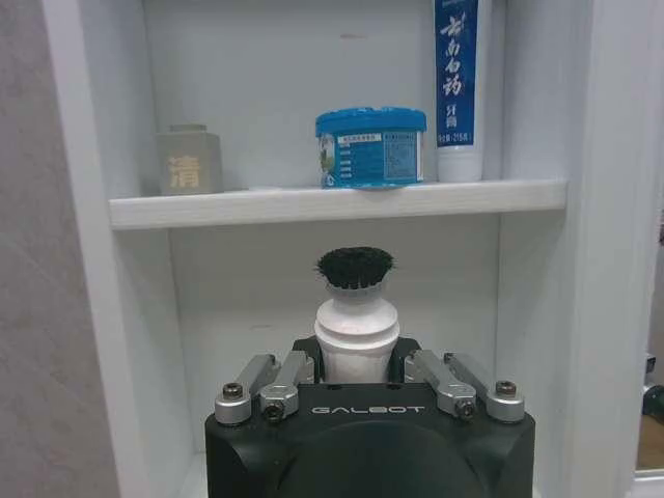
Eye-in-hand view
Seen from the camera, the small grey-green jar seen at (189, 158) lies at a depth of 26.1 cm.
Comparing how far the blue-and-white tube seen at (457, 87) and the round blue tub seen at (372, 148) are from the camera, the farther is the blue-and-white tube.
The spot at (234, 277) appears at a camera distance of 32.5 cm.
